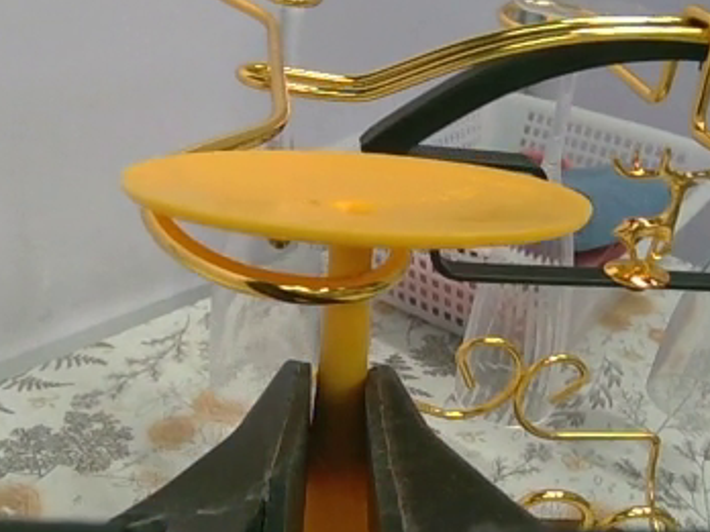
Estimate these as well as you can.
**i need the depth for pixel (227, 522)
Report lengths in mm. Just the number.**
74

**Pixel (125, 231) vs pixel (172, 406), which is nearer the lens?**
pixel (172, 406)

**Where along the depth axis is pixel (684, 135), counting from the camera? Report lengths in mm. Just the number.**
789

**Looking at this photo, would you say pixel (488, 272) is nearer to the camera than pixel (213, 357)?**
yes

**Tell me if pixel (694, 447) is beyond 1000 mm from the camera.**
no

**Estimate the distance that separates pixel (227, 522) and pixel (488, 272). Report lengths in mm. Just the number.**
210

